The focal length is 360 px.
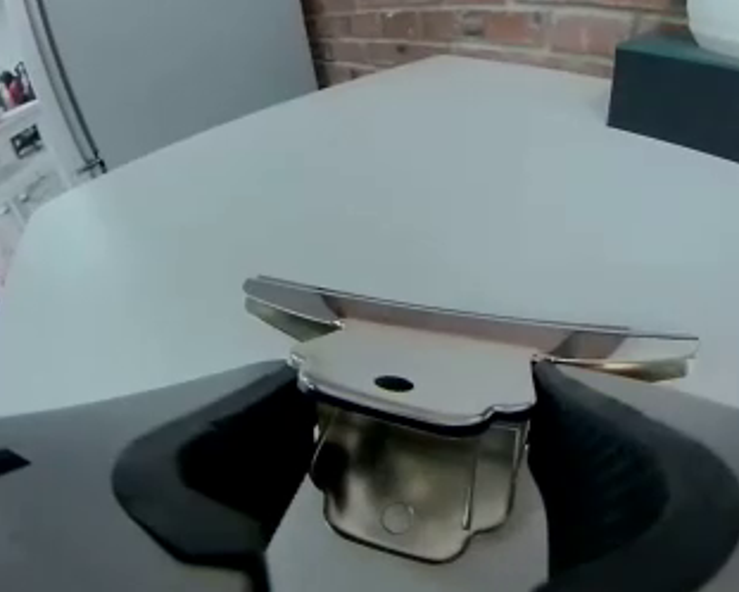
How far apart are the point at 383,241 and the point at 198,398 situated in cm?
13.5

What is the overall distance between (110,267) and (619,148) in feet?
1.240

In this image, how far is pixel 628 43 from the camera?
191 mm

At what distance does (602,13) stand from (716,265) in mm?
350

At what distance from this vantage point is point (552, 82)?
1.119ft

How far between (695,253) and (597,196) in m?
0.068

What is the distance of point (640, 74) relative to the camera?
188mm

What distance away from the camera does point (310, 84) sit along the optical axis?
76.1 cm

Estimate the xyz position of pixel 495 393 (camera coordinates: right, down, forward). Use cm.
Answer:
(3.3, 2.8, 9.8)

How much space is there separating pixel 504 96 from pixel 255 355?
0.348 metres

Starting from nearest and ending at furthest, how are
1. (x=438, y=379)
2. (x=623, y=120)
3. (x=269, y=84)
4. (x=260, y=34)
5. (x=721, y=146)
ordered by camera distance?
(x=438, y=379)
(x=721, y=146)
(x=623, y=120)
(x=260, y=34)
(x=269, y=84)

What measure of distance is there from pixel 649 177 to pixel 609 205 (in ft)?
0.164

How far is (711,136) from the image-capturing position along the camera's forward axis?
0.577 ft

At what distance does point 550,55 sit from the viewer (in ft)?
1.196

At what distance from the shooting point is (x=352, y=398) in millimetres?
100

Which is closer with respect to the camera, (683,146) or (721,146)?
(721,146)

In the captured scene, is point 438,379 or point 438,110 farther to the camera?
point 438,110

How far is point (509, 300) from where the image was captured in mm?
158

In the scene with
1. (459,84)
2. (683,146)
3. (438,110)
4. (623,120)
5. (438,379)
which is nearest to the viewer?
(438,379)

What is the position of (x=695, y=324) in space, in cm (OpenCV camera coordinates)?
(13.6, 2.2, 12.3)

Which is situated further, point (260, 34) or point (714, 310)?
point (260, 34)

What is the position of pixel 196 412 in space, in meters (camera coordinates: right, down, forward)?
(-0.039, 0.028, 0.084)

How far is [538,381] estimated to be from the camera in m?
0.101
